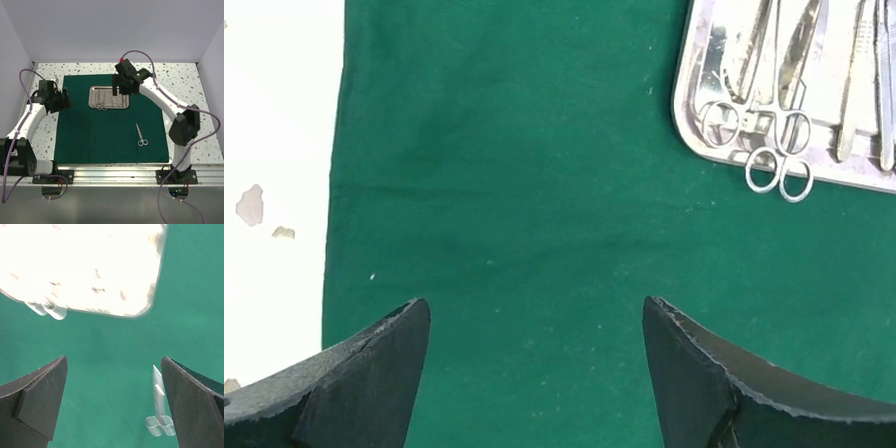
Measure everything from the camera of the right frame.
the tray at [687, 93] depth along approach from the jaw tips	15.6 cm
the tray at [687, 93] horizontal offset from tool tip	right by 8.3 cm
